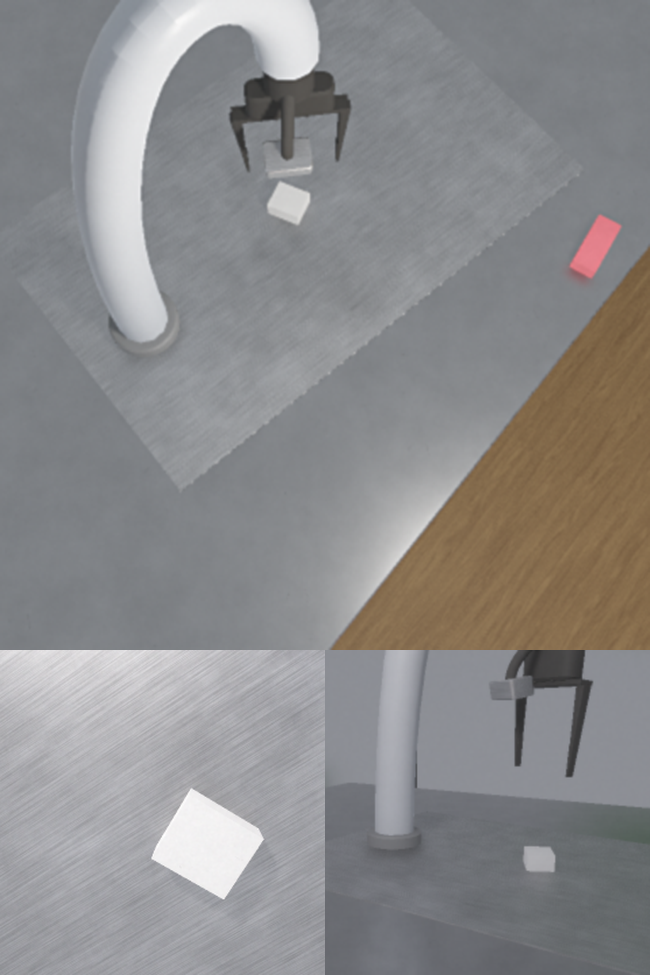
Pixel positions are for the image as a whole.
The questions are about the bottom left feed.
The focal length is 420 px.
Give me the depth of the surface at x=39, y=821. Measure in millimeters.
~247 millimeters
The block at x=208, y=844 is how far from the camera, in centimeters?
~21.6 centimeters
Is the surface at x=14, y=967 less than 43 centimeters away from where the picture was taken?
Yes
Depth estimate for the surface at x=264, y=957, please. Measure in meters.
~0.250 meters
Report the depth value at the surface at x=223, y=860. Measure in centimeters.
~21.6 centimeters
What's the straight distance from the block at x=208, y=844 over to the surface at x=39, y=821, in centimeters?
~9.8 centimeters
